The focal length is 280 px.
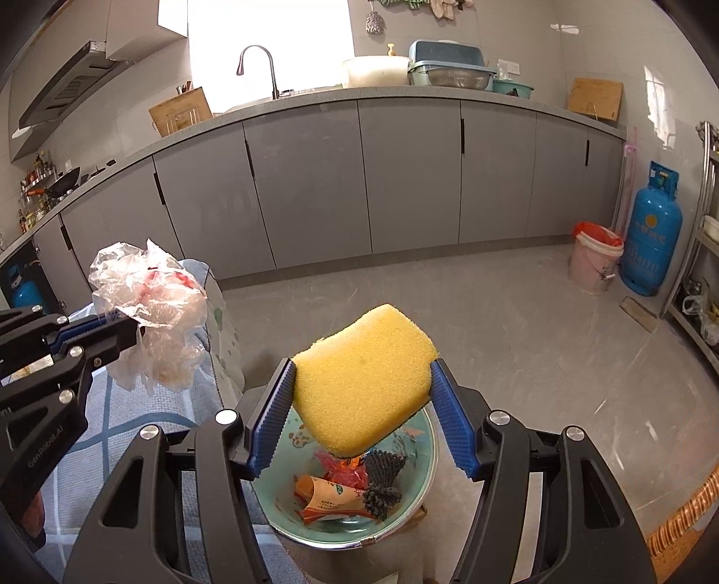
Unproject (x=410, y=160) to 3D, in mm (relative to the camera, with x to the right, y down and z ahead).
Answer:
(193, -519, 970)

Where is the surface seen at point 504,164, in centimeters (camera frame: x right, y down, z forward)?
(62.9, -57.1, 99.2)

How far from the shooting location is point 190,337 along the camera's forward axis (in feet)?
0.410

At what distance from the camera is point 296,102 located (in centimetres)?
78.4

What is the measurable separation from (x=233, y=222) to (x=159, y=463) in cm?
113.7

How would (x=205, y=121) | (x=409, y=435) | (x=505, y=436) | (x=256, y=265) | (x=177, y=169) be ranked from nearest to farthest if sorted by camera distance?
1. (x=505, y=436)
2. (x=409, y=435)
3. (x=205, y=121)
4. (x=177, y=169)
5. (x=256, y=265)

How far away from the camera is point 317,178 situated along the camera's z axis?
3.200 feet

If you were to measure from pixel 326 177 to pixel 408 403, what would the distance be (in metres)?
1.009

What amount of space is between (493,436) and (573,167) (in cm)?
156.8

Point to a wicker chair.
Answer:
(683, 516)

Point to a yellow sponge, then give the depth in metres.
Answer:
(364, 377), 0.114 metres

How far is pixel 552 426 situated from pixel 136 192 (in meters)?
1.724

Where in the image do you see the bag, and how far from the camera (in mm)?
(148, 309), 113 mm

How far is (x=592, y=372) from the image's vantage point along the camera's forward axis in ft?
2.117

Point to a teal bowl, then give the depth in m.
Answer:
(432, 449), 0.237 m

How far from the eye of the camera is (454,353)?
82.1 centimetres

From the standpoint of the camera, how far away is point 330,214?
42.15 inches

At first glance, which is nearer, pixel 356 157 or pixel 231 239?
pixel 356 157

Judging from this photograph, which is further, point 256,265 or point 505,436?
point 256,265

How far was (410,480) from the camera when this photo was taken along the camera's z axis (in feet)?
0.898

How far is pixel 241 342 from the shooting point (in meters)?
0.951
